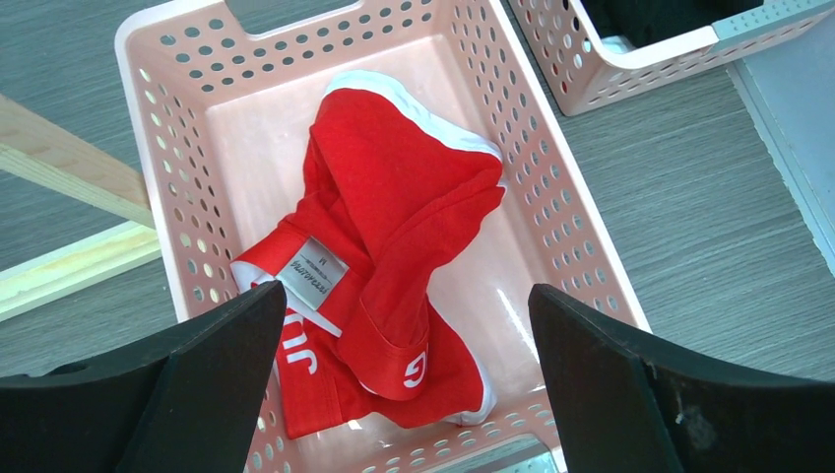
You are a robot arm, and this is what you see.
how much do we shift the wrist sideways to center the fingers on the pink basket near (x=224, y=88)
Use a full sentence. The left/right gap between the gripper fingers and the pink basket near (x=224, y=88) measures 12.9 centimeters left.
If the end effector travels 9 centimeters straight along where it's pointed, does it stop short of the pink basket near (x=224, y=88)? Reply YES or NO. YES
